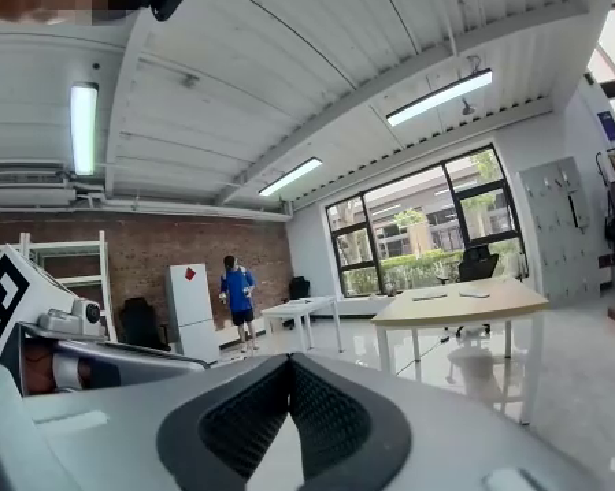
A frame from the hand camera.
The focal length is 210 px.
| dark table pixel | dark table not visible |
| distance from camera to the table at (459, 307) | 1.0 metres |
